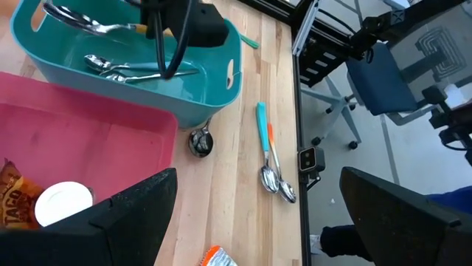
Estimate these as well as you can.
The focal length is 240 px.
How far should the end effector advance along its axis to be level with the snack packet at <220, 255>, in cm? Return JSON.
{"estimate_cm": 17}
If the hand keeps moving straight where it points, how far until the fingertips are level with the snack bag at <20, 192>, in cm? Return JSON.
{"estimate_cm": 10}
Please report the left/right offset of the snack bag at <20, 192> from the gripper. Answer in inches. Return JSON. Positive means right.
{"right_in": -9}
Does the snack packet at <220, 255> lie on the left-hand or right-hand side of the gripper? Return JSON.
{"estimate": "left"}
